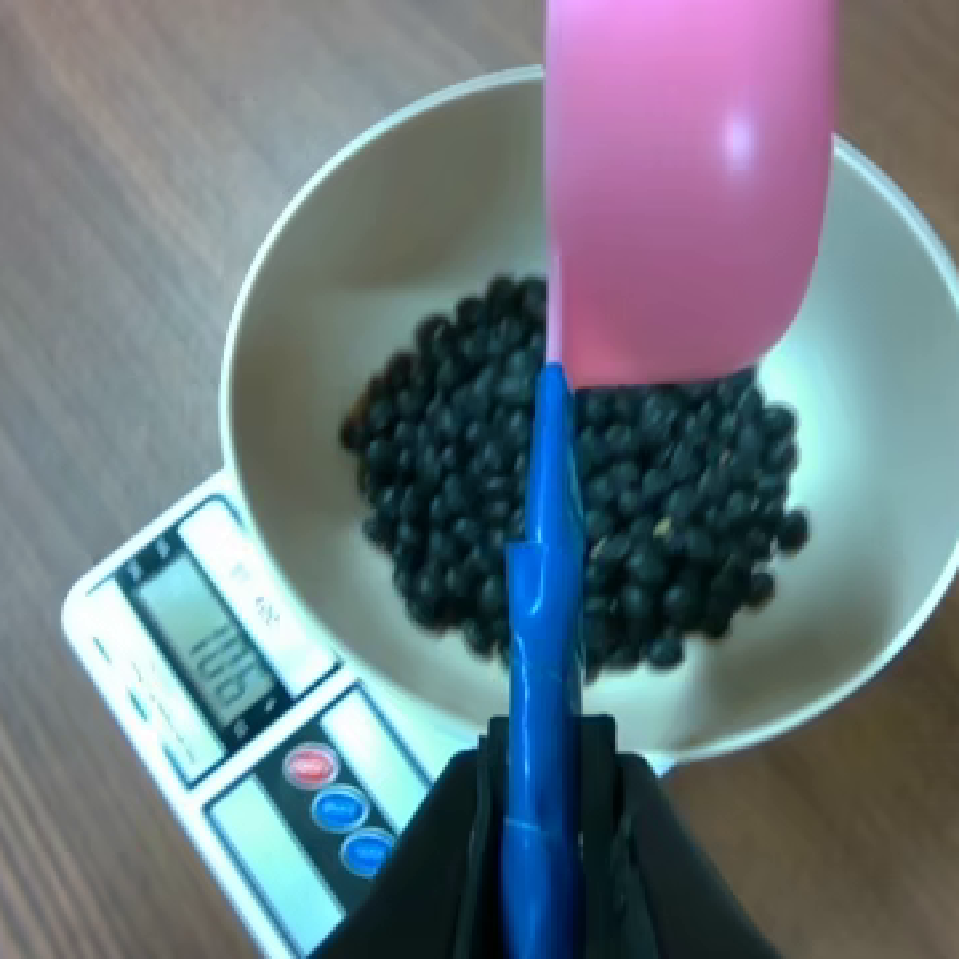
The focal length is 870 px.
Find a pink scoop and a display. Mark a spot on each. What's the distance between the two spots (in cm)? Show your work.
Pink scoop: pixel (688, 81), depth: about 10.5 cm
Display: pixel (209, 648), depth: about 25.1 cm
Gap in the image plane: about 15.2 cm
Depth gap = 25.1 - 10.5 = 14.6 cm
Straight-line distance = sqrt(gap in the image plane^2 + depth gap^2) = sqrt(15.2^2 + 14.6^2) = 21.1 cm
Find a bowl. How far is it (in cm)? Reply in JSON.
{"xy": [411, 222], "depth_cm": 23.2}
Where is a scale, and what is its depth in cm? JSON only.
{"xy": [291, 768], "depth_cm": 24.0}
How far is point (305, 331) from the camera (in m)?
0.216
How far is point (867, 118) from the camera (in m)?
0.341
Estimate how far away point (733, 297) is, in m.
0.117
